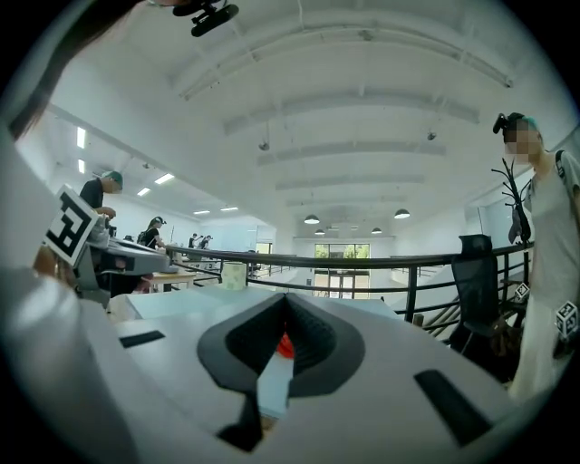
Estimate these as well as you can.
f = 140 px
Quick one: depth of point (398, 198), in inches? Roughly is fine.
170 inches

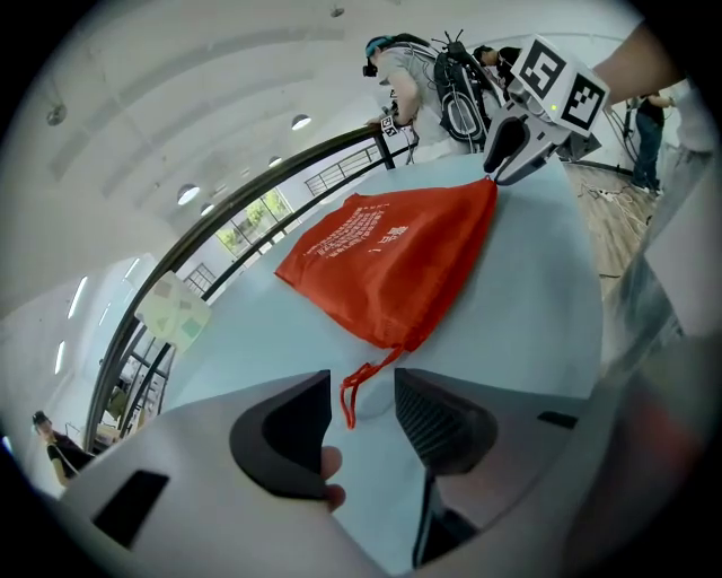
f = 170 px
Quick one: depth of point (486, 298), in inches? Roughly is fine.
5 inches

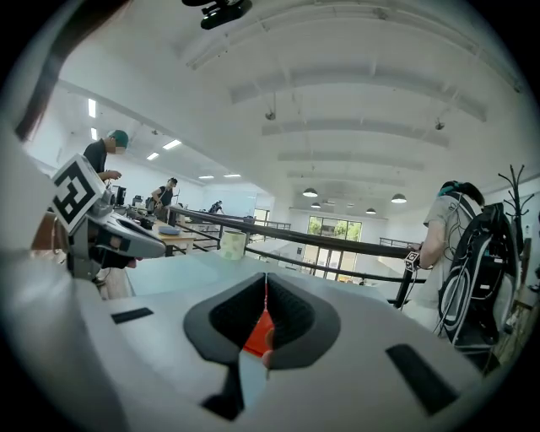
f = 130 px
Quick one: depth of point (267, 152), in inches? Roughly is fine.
163 inches

